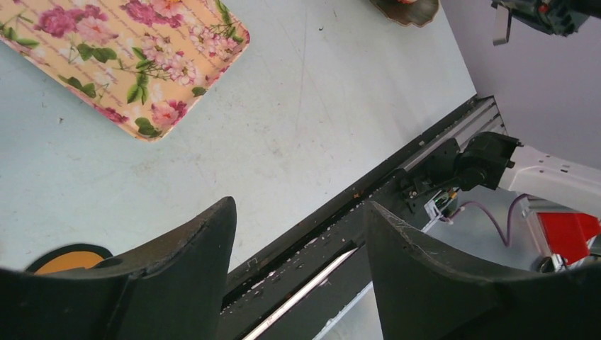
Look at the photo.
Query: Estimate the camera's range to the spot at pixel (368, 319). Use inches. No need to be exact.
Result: about 19 inches
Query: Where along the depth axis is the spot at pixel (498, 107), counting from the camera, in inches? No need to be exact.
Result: about 30 inches
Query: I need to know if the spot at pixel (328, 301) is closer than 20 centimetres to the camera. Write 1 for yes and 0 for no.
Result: 0
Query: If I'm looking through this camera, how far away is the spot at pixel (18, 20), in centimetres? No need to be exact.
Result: about 31 centimetres
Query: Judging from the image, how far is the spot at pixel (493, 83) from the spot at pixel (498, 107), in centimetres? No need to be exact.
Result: about 6 centimetres
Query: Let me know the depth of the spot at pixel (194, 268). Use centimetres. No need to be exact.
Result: about 9 centimetres
